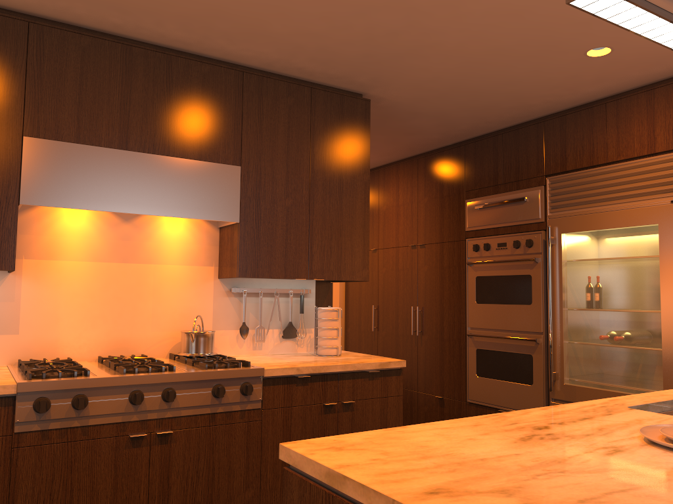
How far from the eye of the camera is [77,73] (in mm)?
2829

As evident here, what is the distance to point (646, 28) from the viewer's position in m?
1.21

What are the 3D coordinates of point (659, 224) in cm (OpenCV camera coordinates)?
(188, -16, 340)

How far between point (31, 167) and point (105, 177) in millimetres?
325

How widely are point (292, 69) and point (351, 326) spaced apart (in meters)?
3.29

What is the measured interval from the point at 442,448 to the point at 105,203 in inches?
84.2

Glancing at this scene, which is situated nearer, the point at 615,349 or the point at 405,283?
the point at 615,349

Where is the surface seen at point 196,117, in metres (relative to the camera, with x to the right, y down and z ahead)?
(-0.76, -0.73, 3.14)

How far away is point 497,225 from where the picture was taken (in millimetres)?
4462

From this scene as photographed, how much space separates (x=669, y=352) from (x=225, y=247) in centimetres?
261

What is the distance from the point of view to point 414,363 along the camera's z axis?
521 cm

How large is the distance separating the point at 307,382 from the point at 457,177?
8.35 feet

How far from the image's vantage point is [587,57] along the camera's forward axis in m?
3.17

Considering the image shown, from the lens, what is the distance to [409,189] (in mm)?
5396

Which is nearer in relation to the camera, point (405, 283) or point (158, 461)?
point (158, 461)

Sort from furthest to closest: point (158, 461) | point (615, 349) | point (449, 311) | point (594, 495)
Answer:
1. point (449, 311)
2. point (615, 349)
3. point (158, 461)
4. point (594, 495)

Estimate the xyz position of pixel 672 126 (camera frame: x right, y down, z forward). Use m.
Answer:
(1.95, -0.73, 3.39)

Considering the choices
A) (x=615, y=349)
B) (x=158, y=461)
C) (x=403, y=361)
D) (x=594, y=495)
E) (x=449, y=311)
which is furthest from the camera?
(x=449, y=311)

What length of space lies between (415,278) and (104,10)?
11.1 ft

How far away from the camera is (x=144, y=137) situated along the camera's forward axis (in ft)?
9.79

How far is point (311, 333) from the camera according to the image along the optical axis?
12.4ft

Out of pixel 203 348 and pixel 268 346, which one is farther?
pixel 268 346

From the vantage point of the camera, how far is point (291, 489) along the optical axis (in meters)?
1.36
